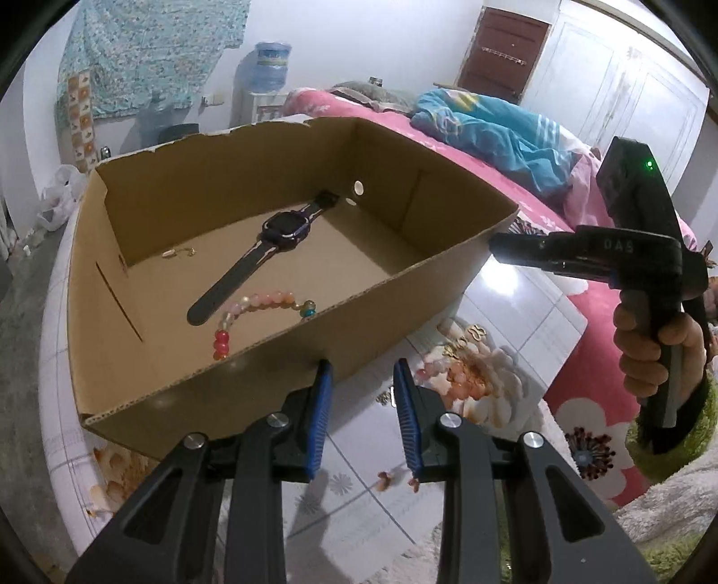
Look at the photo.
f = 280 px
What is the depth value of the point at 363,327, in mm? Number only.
136
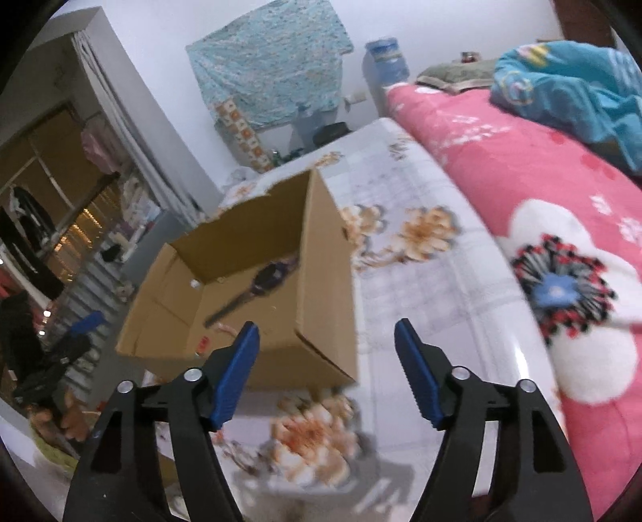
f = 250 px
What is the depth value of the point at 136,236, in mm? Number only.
1320
